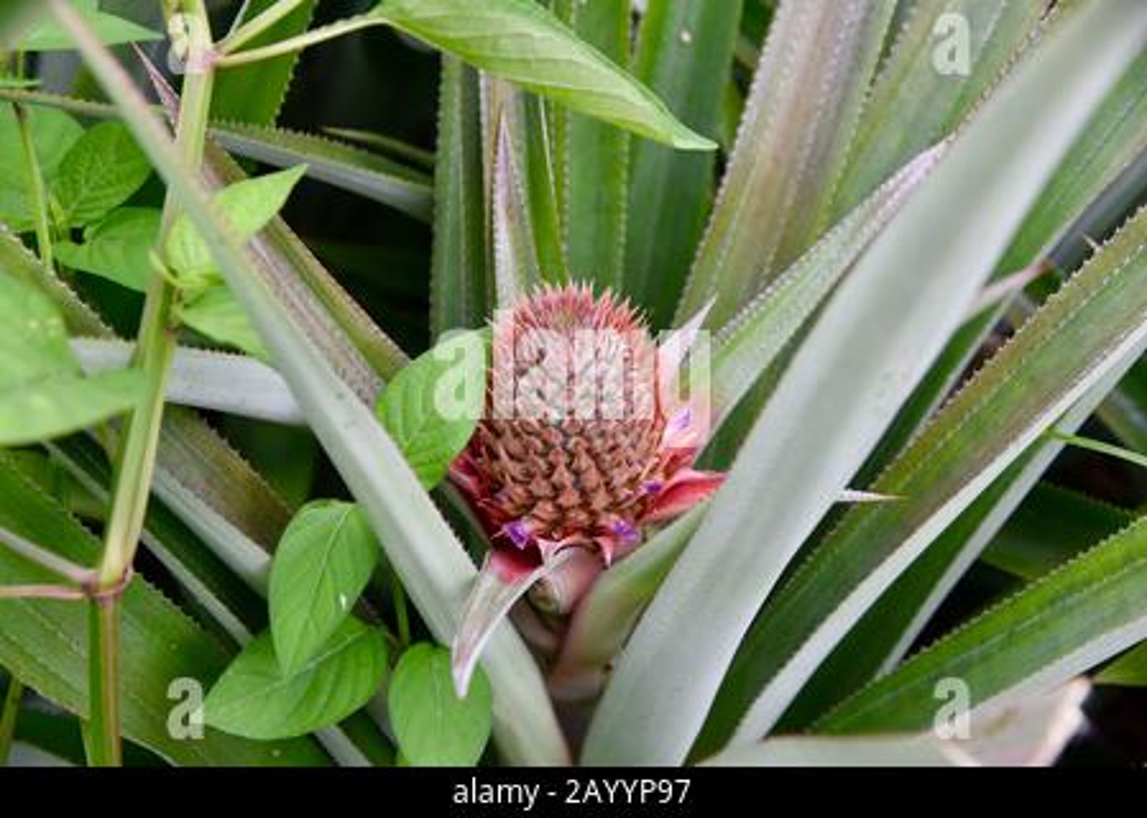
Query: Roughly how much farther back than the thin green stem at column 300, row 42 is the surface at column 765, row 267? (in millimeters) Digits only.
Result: 163
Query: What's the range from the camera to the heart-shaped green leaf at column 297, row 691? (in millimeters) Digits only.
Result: 677
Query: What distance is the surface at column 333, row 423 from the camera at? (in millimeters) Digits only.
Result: 617
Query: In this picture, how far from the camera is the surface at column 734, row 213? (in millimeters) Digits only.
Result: 819
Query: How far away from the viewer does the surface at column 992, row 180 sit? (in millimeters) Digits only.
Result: 504
